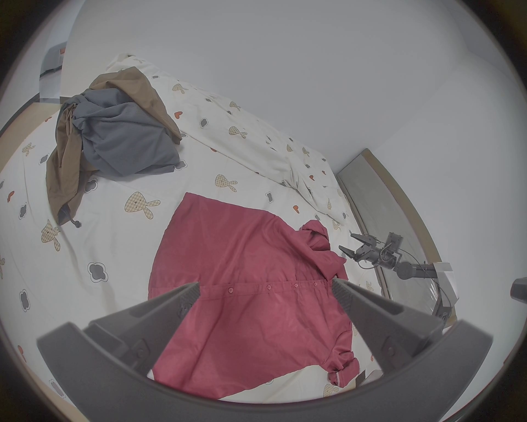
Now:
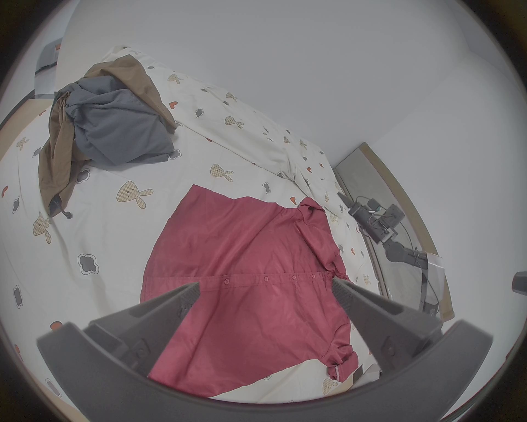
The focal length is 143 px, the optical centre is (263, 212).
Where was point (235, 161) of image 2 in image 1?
[239, 171]
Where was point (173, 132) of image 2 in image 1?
[178, 143]
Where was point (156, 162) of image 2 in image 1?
[163, 173]
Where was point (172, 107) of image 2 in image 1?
[177, 117]
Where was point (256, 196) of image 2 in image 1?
[259, 206]
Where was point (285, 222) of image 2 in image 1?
[286, 231]
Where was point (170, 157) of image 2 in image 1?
[175, 168]
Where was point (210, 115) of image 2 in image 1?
[214, 125]
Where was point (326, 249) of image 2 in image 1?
[328, 257]
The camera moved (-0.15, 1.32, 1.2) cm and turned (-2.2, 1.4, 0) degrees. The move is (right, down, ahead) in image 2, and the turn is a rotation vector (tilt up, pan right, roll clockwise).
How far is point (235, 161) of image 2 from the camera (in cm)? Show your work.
Match in image 1: (239, 171)
Lens distortion: small
Corrected for the turn = (239, 171) rotated by (2.2, -1.4, 0) degrees = (235, 165)
Parallax in y = 165 - 161 = 4 px, too small to triangulate
Depth ≈ 52.6 cm
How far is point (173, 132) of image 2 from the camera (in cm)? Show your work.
Match in image 1: (178, 143)
Lens distortion: too large to triangulate
Depth ≈ 40.8 cm
